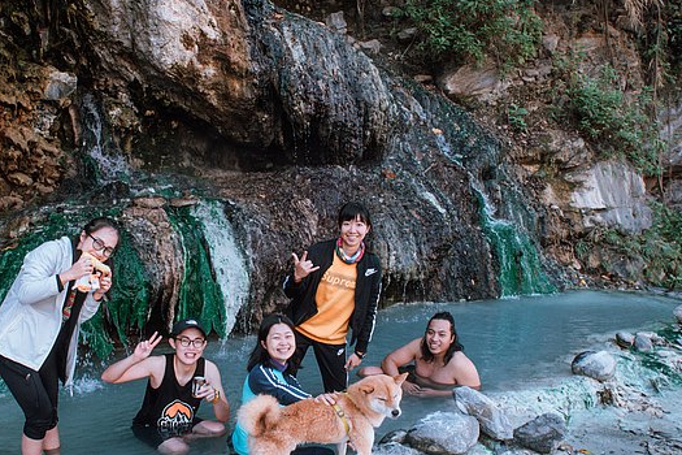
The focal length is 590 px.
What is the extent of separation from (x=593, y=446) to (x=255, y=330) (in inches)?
143

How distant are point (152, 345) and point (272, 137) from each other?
17.0 ft

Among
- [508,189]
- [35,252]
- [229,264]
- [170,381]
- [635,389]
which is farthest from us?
[508,189]

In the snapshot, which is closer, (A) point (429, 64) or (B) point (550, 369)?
(B) point (550, 369)

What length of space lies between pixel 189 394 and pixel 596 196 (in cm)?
943

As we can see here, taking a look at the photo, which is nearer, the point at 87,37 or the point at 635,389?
the point at 635,389

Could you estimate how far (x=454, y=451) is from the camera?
11.1ft

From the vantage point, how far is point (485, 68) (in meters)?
11.4

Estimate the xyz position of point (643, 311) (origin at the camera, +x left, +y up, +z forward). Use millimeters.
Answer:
(-3972, -1121, 8321)

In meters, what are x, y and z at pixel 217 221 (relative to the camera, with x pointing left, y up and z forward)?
(1.40, 0.06, 6.56)

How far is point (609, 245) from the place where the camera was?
10879 mm

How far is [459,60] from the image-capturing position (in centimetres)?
1129

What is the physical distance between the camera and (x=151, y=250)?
5.80m

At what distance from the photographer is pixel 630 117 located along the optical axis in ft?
38.6

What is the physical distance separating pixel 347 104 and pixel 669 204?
7641 millimetres

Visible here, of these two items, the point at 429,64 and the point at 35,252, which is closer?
the point at 35,252

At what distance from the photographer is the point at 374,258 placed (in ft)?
12.5

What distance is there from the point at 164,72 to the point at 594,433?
5.74m

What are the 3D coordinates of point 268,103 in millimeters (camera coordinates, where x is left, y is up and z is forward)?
(967, 1618, 7746)

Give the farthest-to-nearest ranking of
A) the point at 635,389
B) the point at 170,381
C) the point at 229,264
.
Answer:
1. the point at 229,264
2. the point at 635,389
3. the point at 170,381

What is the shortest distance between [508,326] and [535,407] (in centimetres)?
276

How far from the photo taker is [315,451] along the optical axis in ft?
11.0

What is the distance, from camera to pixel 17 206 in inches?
247
